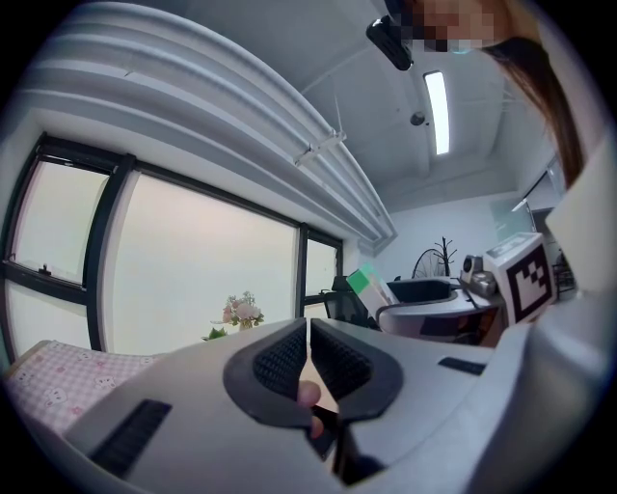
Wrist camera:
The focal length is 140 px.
If you measured straight from the spot at pixel column 318, row 225 to the spot at pixel column 250, row 118 with a ruler, what would you get? Use millimeters. Reply in plain English.

They're about 1320 mm apart.

For this photo, is the spot at pixel column 393, row 228 or the spot at pixel column 443, row 252 closer to the camera? Reply in plain English.

The spot at pixel column 443, row 252 sits closer.

What's the depth of the spot at pixel column 247, row 194 in this frame? Use millimeters. Reply in plain English.

About 1122 mm.

Which has the lower depth value, the spot at pixel column 185, row 274 or the spot at pixel column 330, row 331? Reply in plain English.

the spot at pixel column 330, row 331

How big is the depth gap between the spot at pixel column 318, row 225 and the spot at pixel column 250, row 118? Use millimeters. Reply in plain English.

Looks like 1138 mm.

Now find how far the spot at pixel column 443, row 252 is from the spot at pixel column 247, row 194. Use millimeters. Reply in plain English.

2715 mm

